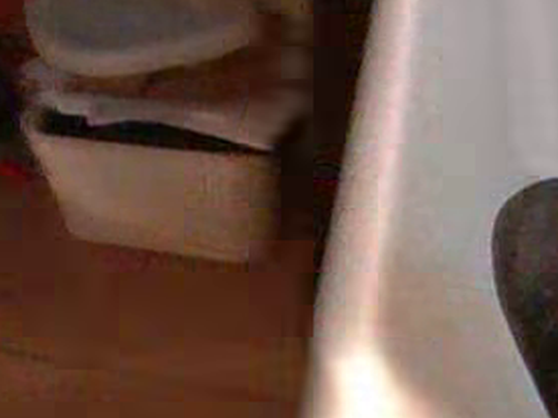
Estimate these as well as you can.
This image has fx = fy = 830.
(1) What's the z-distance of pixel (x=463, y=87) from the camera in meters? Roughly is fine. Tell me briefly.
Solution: It's 0.19 meters away.
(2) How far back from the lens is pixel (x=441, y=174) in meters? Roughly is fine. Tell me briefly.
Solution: Approximately 0.17 meters.
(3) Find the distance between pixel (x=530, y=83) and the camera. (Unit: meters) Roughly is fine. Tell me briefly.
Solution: 0.19 meters, roughly.
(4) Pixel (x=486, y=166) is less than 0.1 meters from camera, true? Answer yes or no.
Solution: No.
